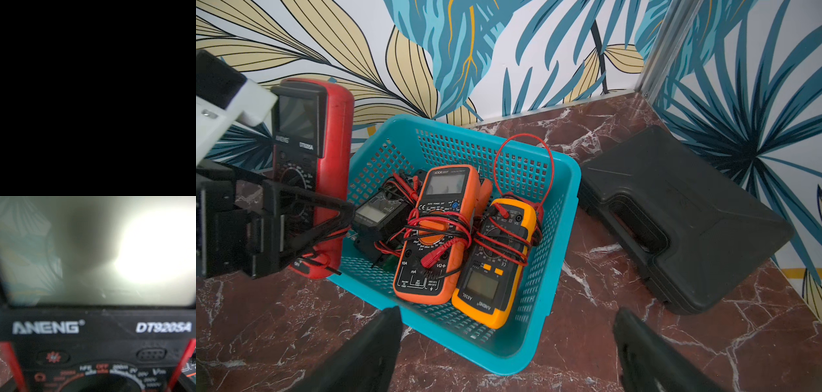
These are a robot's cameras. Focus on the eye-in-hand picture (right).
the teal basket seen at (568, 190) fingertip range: 23 centimetres
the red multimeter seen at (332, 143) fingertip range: 23 centimetres
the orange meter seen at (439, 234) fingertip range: 19 centimetres
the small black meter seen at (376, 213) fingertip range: 30 centimetres
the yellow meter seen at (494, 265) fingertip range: 17 centimetres
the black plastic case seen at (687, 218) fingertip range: 33 centimetres
